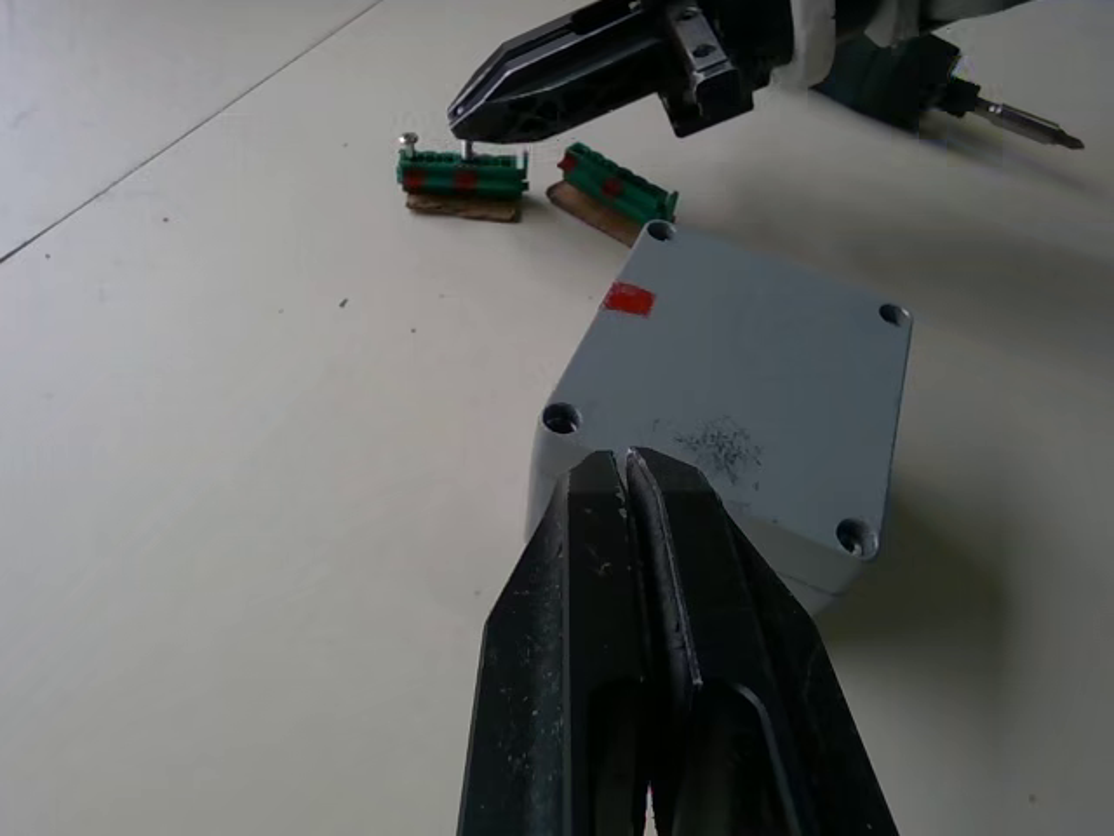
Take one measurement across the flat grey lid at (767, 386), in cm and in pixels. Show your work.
Physical size ≈ 7.3 cm
Edge pixels: (594, 318), (895, 436)
Size in the image = sqrt((895 - 594)^2 + (436 - 318)^2) = 323 px
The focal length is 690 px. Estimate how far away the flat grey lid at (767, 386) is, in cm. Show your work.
Depth = focal length * physical size / size in the image = 690 * 7.3 / 323 = 15.6 cm
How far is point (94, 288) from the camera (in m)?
0.225
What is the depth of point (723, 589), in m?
0.065
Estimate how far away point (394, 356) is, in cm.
22.3
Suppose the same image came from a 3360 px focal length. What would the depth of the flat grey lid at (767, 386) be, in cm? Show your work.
Depth = focal length * physical size / size in the image = 3360 * 7.3 / 323 = 75.9 cm
